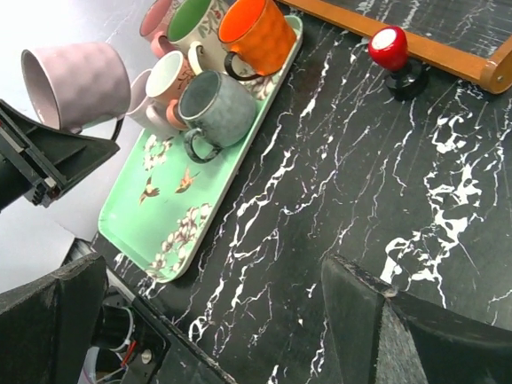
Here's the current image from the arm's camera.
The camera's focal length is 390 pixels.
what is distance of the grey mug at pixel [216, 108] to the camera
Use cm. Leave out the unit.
50.4
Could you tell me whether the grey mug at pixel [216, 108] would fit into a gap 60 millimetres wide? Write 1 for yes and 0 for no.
0
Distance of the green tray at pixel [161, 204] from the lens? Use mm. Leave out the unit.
649
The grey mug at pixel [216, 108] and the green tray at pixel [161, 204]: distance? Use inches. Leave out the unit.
8.4
